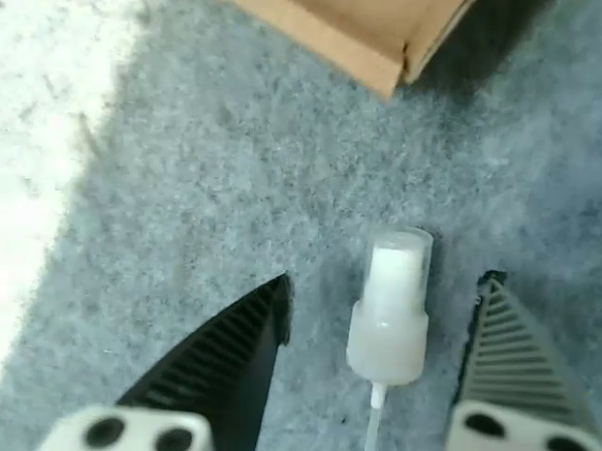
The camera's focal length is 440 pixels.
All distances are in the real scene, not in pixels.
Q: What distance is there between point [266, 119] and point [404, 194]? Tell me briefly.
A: It comes to 1.8 in.
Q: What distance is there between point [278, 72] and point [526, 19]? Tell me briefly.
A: It comes to 2.5 in.
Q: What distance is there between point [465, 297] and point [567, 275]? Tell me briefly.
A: It comes to 1.1 in.
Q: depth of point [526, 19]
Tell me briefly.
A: Estimated at 4.2 in.
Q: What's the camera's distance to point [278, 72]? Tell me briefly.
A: Looks like 4.7 in.
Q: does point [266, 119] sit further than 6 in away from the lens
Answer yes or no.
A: no
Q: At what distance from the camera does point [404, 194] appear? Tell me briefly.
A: Its depth is about 4.9 in.
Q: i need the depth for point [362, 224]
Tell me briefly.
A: Estimated at 5.1 in.
